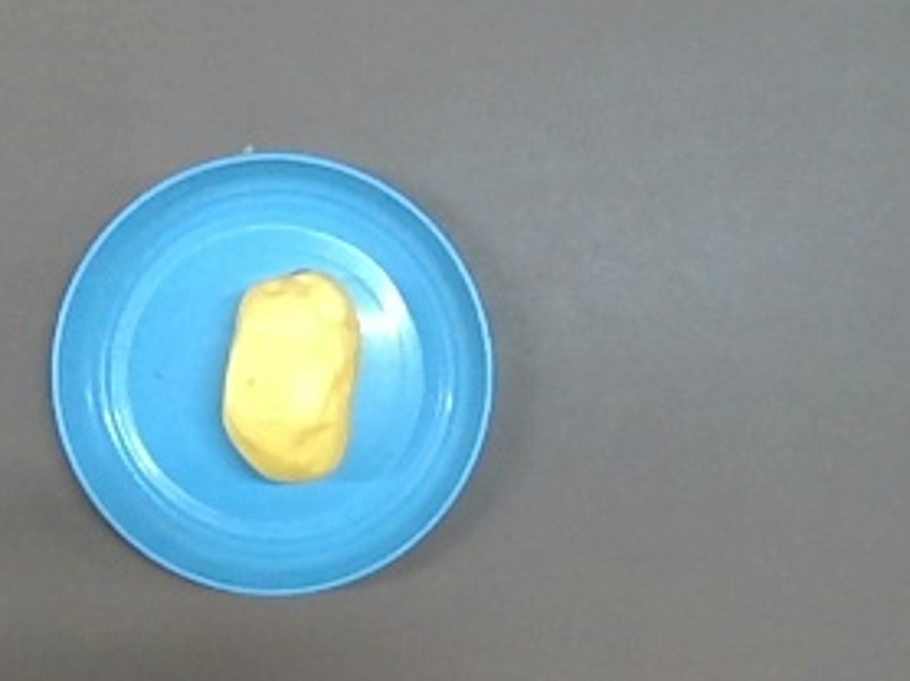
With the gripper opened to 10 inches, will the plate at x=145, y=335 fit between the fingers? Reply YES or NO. YES
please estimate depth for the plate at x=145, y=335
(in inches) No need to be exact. 23 inches
